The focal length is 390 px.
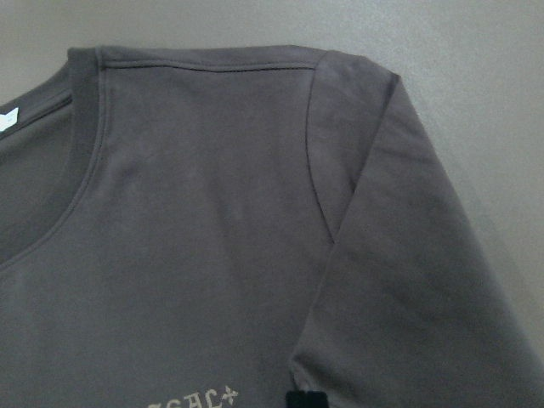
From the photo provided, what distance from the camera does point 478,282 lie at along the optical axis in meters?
0.170

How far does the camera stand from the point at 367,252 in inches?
7.26

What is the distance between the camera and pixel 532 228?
0.175m

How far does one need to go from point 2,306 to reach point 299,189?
0.584 ft

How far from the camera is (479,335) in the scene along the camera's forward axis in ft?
0.543

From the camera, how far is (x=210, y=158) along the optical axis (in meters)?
0.211

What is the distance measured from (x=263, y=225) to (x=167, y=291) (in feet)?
0.196

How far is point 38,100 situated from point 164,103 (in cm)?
8.4

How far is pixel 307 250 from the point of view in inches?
7.56

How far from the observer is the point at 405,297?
0.177m

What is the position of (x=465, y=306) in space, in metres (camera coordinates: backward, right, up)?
(-0.170, 0.083, -0.045)

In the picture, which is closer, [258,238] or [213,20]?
[258,238]

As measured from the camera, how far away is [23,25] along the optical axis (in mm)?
253

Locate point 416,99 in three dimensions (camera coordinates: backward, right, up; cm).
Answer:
(-19.5, 7.1, 5.1)

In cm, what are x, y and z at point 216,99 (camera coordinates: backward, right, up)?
(-21.6, -3.1, 5.7)

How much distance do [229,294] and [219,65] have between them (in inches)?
4.92

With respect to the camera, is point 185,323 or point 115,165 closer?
point 185,323

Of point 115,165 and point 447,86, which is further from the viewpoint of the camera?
point 115,165

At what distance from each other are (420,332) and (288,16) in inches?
6.90

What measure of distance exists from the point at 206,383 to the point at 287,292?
59mm

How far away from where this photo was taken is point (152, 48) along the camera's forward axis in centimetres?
23.0
